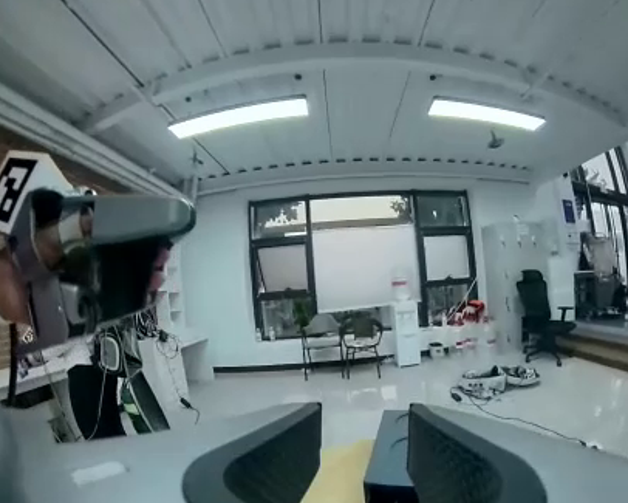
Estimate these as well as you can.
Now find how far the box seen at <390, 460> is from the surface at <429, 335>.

2.893 meters.

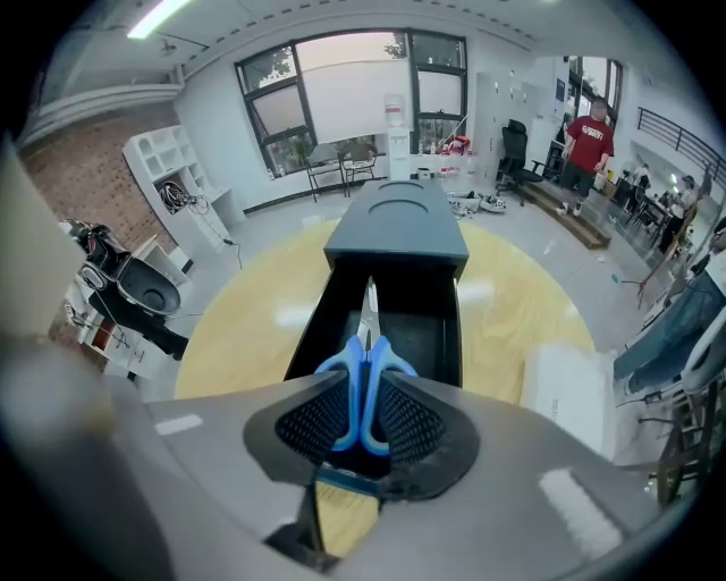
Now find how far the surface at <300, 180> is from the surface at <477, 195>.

2.599 meters.

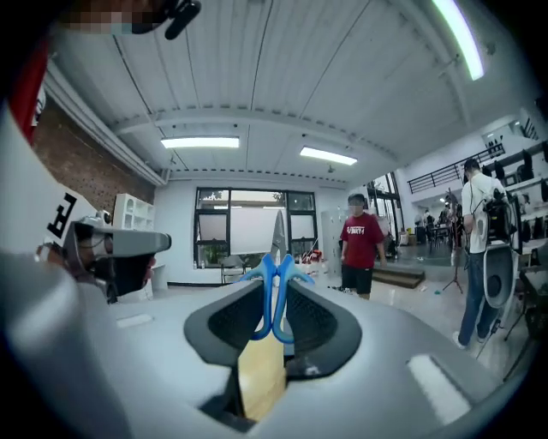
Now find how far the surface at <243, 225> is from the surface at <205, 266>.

1.457 meters.

